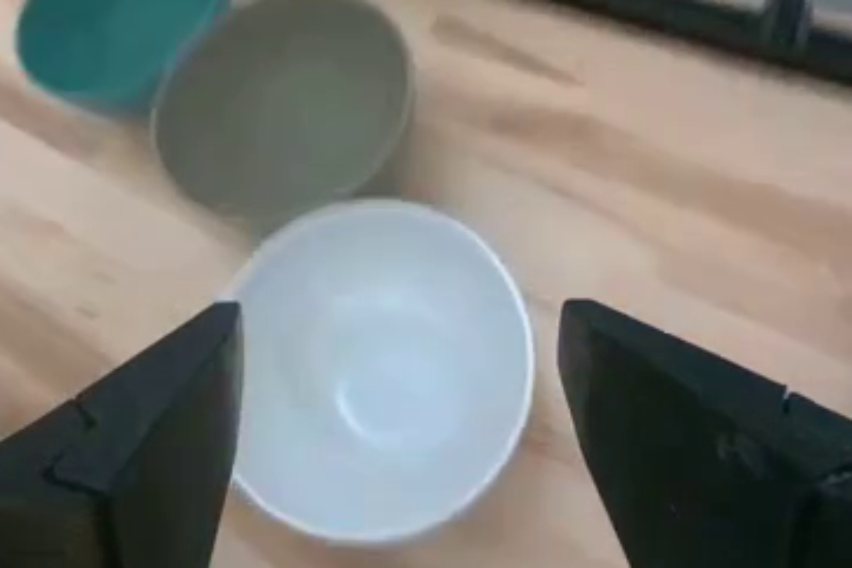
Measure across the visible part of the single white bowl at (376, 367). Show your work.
True size ≈ 15.1 cm
Opposite edges: (381, 200), (385, 540)
Size in pixels = sqrt((385 - 381)^2 + (540 - 200)^2) = 340 px
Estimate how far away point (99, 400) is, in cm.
7.4
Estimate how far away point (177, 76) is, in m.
0.444
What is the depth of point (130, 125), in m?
0.533
